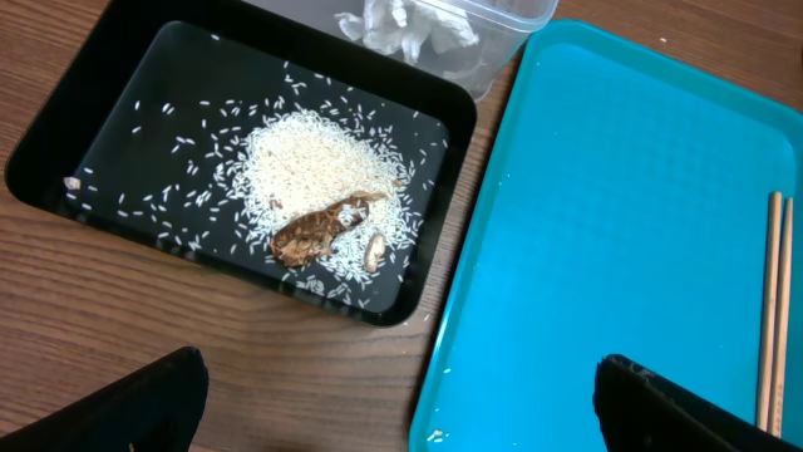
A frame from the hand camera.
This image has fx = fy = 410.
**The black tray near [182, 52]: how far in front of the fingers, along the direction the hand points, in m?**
0.273 m

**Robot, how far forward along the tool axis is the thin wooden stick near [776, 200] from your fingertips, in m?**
0.274 m

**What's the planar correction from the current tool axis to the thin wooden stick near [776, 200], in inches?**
Right 13.5 in / down 2.7 in

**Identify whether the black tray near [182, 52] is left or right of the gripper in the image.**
Left

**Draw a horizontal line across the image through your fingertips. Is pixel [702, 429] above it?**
No

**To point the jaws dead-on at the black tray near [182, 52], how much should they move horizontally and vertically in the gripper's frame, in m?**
Left 0.173 m / up 0.056 m

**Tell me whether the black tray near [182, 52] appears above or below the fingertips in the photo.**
Above

